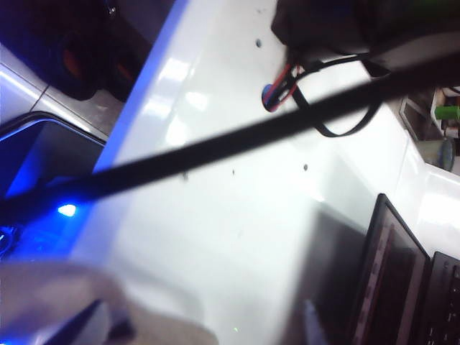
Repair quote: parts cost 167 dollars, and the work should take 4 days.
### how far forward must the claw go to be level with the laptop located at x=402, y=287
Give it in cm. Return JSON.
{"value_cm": 17.8}

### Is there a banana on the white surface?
No, there is no banana on the white surface.

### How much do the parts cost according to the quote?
167 dollars

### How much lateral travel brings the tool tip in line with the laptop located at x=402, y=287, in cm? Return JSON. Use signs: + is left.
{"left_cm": -18.1}

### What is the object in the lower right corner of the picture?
A laptop

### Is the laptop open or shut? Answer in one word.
Open

